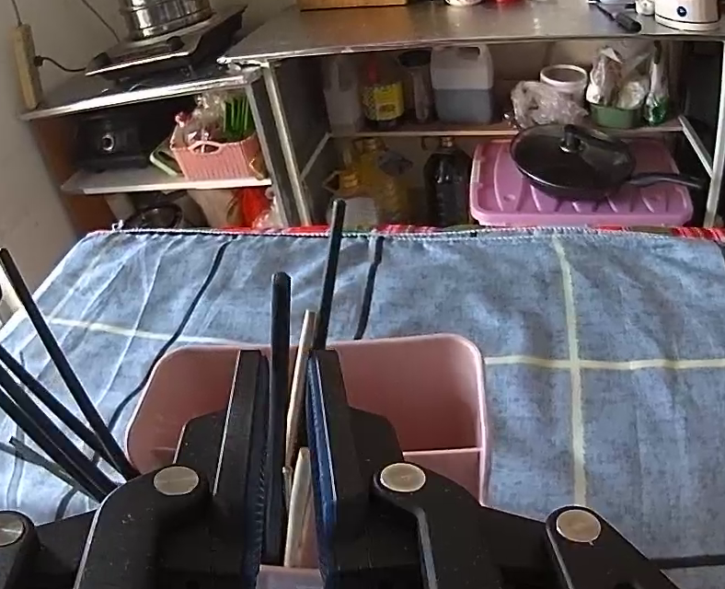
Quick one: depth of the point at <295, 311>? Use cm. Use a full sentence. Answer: The estimated depth of the point at <295, 311> from the camera is 47.8cm.
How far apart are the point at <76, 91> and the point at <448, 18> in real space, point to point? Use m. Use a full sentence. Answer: The real-world distance between the point at <76, 91> and the point at <448, 18> is approximately 0.983m.
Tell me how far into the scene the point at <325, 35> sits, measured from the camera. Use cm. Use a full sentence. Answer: The z-distance from the camera to the point at <325, 35> is 115.0cm.
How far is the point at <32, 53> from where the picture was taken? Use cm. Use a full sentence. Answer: The distance between the lens and the point at <32, 53> is 123.5cm.
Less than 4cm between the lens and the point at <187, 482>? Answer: No
